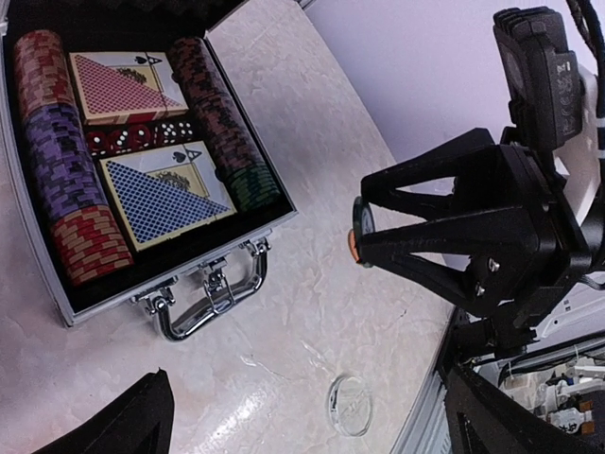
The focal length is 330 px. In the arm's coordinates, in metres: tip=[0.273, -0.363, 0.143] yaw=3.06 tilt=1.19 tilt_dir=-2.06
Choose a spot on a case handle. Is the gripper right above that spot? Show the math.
Case handle: pixel (223, 297)
Where the gripper would land: (153, 394)
Error right in the image ≈ 0.039 m
Error up in the image ≈ 0.073 m
Image right, in the arm's axes = (cos(yaw), sin(yaw)) = (cos(3.06), sin(3.06)) = (-0.997, 0.082)
Image up, in the arm's axes = (-sin(yaw), cos(yaw)) = (-0.082, -0.997)
Move = error right × image right + error up × image up = 0.039 × (-0.997, 0.082) + 0.073 × (-0.082, -0.997) = (-0.045, -0.070) m
New position = tip + move = (0.273, -0.363) + (-0.045, -0.070) = (0.228, -0.433) m
Length of the move = √((-0.045)² + (-0.070)²) = 0.083 m
Lined up (within 0.02 m)? 0.083 ≥ 0.02, so no
